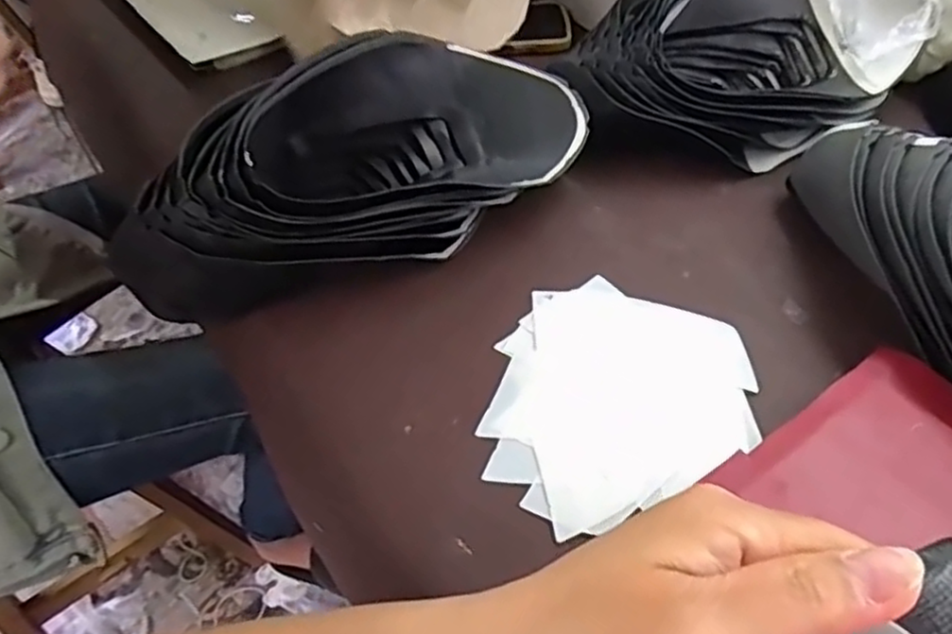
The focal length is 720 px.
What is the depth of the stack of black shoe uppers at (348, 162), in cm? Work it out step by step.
Opposite edges: (109, 243), (585, 110)
Real size: about 35.2 cm
Size in the image = sqrt((585 - 109)^2 + (243 - 110)^2) = 494 px
Distance from the camera = focal length * real size / size in the image = 720 * 35.2 / 494 = 51.3 cm
